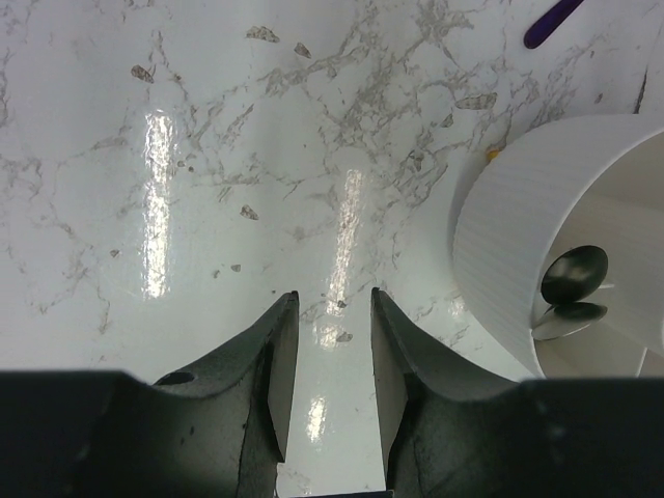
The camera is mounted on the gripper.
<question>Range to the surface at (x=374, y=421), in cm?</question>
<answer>roughly 30.0 centimetres</answer>
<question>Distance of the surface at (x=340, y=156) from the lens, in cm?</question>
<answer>roughly 23.1 centimetres</answer>
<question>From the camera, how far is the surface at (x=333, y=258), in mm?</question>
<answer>roughly 251 millimetres</answer>
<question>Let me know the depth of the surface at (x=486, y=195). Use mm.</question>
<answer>roughly 218 millimetres</answer>
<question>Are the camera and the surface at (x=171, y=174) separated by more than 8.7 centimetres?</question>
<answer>yes</answer>
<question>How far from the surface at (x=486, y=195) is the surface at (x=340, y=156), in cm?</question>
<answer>roughly 8.3 centimetres</answer>
